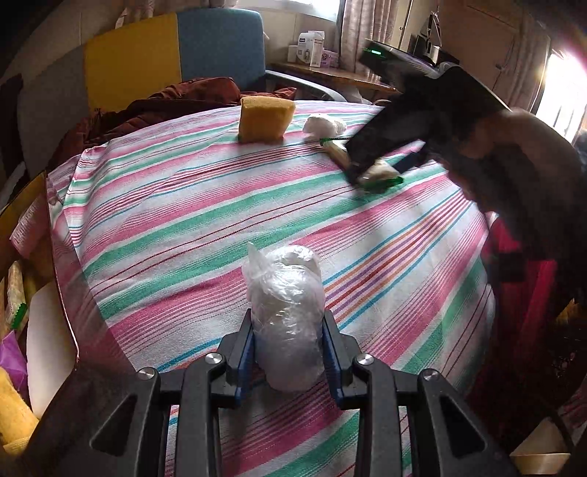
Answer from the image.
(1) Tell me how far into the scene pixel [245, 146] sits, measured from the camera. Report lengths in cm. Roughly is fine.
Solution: 26
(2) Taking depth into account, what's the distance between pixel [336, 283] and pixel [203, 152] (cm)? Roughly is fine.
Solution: 22
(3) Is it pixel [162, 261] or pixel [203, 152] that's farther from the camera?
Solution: pixel [203, 152]
